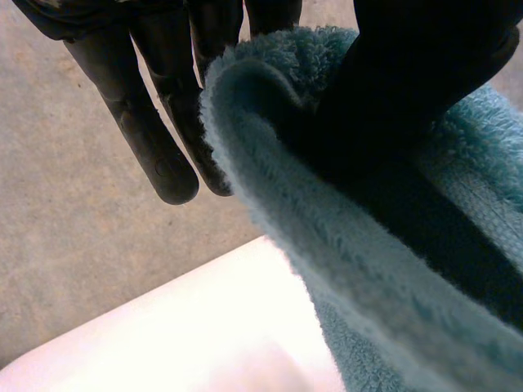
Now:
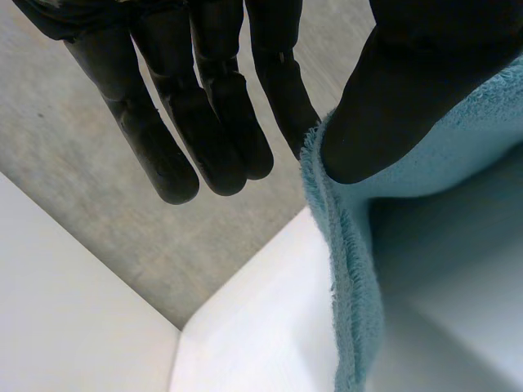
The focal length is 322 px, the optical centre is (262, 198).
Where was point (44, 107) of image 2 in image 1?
out of view
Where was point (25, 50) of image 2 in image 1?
out of view
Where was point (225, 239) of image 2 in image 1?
[94, 279]
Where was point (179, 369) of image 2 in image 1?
out of view
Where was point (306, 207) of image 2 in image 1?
[195, 270]
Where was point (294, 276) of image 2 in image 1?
[141, 356]
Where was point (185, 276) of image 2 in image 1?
[28, 308]
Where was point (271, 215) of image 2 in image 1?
[156, 266]
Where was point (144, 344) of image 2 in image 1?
out of view
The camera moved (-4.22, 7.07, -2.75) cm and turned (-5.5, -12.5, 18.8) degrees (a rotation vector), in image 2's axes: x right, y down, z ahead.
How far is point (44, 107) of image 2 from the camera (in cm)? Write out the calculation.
Match in image 1: out of view, so can't triangulate
Depth by eye ≈ 58.7 cm
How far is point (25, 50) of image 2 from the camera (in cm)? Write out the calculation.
Match in image 1: out of view, so can't triangulate
Depth by eye ≈ 57.2 cm
